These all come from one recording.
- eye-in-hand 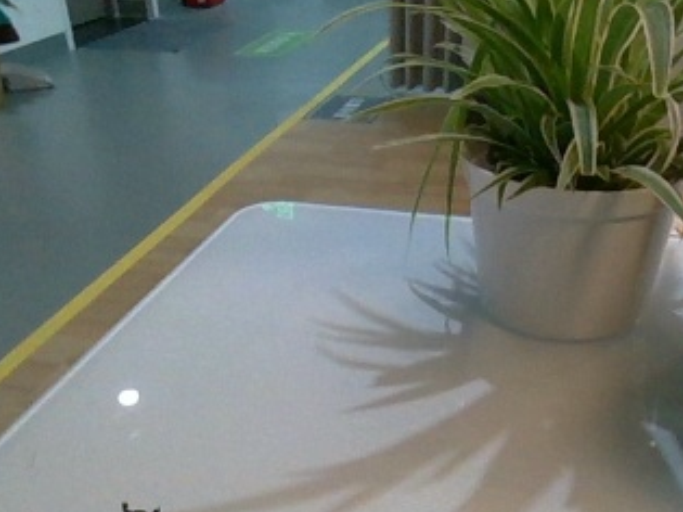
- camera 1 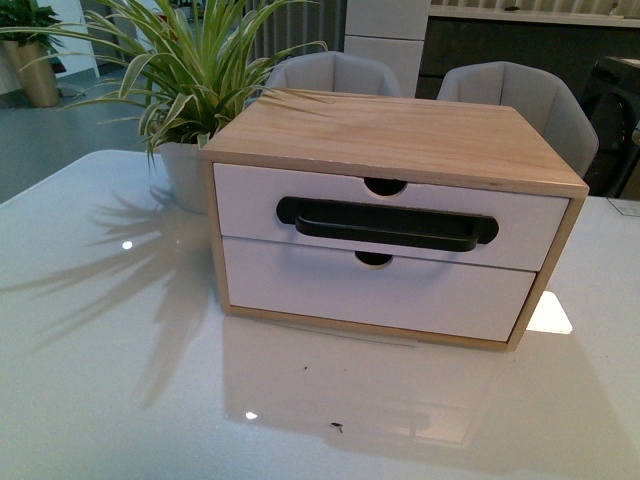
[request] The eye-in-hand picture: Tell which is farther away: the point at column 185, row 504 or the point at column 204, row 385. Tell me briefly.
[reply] The point at column 204, row 385 is the farther one.
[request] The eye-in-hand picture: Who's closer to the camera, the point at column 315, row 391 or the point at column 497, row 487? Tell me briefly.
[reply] Should be the point at column 497, row 487.
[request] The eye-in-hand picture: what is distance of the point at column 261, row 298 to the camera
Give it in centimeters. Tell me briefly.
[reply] Estimated at 74.4cm.
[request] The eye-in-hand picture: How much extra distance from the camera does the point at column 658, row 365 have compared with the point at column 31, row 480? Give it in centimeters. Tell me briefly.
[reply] I'd say 9.0cm.
